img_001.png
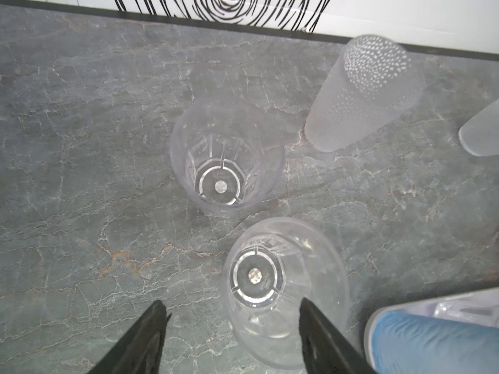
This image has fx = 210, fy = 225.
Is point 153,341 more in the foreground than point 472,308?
yes
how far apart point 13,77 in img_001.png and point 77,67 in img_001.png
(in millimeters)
Best guess: 66 millimeters.
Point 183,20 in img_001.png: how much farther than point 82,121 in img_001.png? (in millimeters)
About 88 millimeters further away.
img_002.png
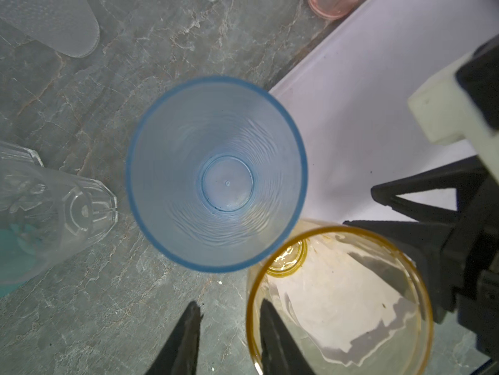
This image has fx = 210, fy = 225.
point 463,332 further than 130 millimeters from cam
yes
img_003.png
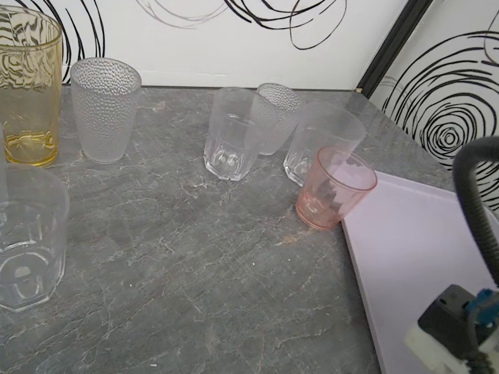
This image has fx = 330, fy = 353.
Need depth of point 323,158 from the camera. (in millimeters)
Looks like 437 millimeters.
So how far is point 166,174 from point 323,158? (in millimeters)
The distance is about 200 millimeters.
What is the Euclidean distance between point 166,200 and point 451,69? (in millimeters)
Looks like 636 millimeters.
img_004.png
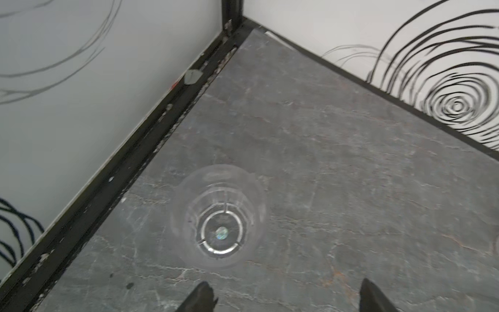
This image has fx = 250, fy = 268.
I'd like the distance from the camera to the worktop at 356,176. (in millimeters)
Close to 335 millimeters.
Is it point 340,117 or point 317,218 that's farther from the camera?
Point 340,117 is further away.
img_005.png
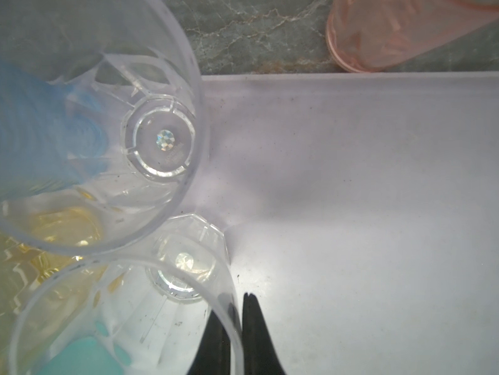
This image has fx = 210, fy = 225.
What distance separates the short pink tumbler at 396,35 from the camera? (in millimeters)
Looks like 105 millimeters.
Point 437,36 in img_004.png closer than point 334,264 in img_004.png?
no
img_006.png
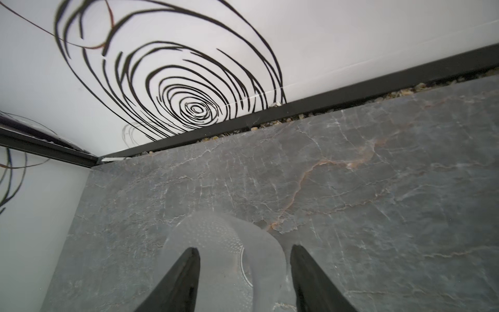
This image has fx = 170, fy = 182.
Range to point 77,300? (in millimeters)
It's about 312 millimeters away.
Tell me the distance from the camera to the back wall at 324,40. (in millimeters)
That's 180 millimeters.
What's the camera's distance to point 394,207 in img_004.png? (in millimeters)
It's about 320 millimeters away.
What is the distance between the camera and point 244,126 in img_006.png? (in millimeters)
That's 264 millimeters.
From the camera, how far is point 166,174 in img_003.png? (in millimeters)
Close to 416 millimeters.
